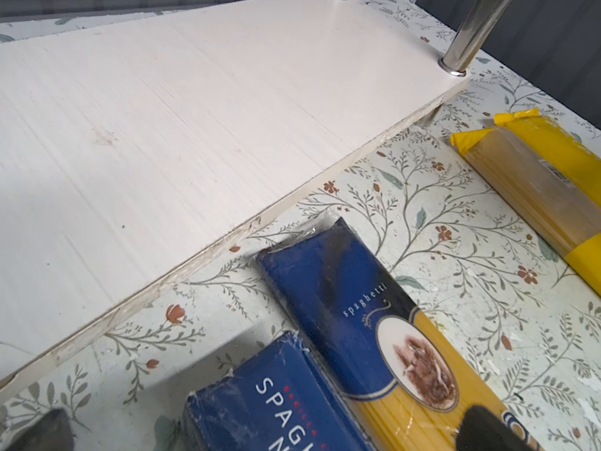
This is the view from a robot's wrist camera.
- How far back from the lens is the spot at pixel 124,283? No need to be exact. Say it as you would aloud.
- One hundred seventy millimetres.
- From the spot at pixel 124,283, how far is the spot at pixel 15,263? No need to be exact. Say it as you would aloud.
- Forty-six millimetres.
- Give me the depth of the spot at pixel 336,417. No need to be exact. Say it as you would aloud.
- Two hundred millimetres.
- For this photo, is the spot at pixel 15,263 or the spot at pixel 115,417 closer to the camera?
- The spot at pixel 15,263.
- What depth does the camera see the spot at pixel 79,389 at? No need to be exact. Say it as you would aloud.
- One hundred ninety-eight millimetres.
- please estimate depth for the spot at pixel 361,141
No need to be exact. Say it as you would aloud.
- Two hundred ninety-one millimetres.
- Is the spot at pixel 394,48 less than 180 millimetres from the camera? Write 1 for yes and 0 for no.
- 0
